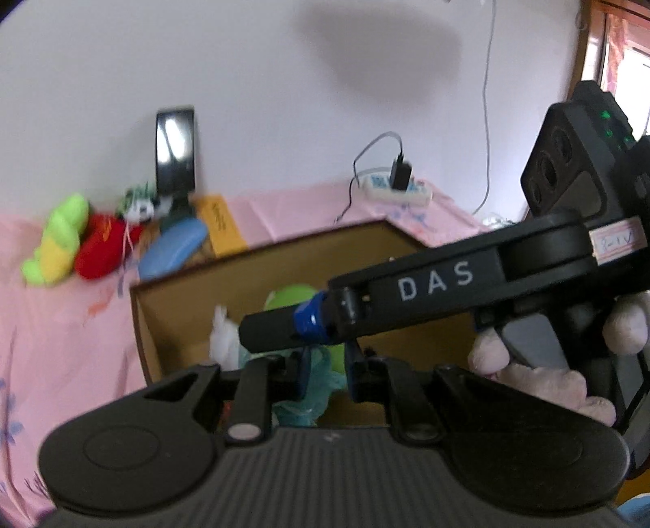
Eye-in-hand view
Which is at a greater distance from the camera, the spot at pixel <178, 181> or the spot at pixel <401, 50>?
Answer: the spot at pixel <401, 50>
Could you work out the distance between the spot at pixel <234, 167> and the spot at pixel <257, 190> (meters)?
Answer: 0.082 metres
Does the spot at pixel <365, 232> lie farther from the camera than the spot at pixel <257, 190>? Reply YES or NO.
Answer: NO
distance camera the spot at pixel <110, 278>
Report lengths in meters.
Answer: Roughly 0.388 metres.
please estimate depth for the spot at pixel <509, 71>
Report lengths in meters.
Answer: The spot at pixel <509, 71> sits about 0.769 metres away.
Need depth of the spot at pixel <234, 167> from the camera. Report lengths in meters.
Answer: Its depth is about 0.591 metres.
